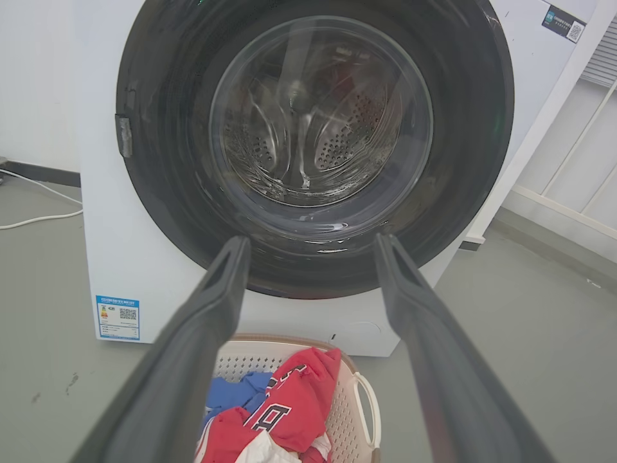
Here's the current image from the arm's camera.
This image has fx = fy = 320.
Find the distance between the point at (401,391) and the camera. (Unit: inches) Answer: 27.4
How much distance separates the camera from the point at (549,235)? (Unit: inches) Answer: 65.1
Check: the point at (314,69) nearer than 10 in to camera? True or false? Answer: false
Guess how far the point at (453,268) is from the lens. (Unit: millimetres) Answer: 1195
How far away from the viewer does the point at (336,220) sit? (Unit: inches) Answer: 20.4
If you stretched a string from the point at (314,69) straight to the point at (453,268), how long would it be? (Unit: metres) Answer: 1.034
